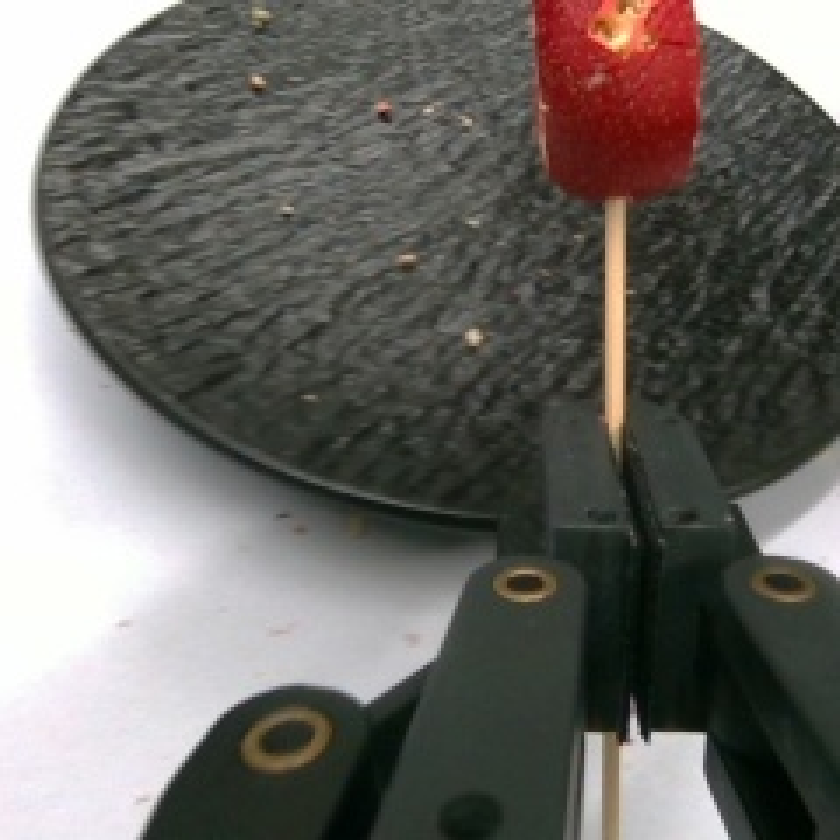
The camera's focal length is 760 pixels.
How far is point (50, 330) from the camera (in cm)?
16.6
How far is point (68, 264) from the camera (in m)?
0.148
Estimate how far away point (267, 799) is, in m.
0.051
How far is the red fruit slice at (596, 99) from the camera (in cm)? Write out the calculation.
Real size ≈ 1.8 cm
Opposite edges: (540, 99), (698, 99)
Size in pixels = 698 - 540 = 158 px
Distance from the camera = focal length · real size / size in pixels = 760 · 1.8 / 158 = 8.7 cm
